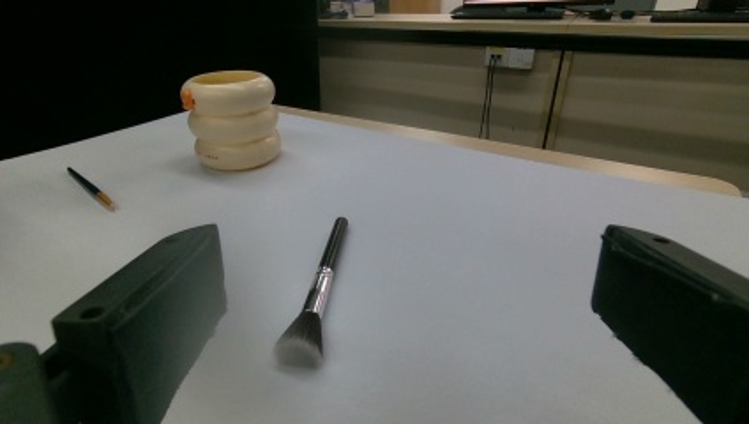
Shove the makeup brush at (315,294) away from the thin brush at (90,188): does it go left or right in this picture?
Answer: right
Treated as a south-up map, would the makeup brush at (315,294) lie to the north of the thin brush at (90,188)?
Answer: yes
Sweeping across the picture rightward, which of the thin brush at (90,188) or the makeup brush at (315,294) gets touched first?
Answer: the thin brush
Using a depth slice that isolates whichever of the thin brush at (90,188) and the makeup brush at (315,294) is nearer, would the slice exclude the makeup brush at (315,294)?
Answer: no
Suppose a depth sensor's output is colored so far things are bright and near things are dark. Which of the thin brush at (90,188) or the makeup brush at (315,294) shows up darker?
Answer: the makeup brush
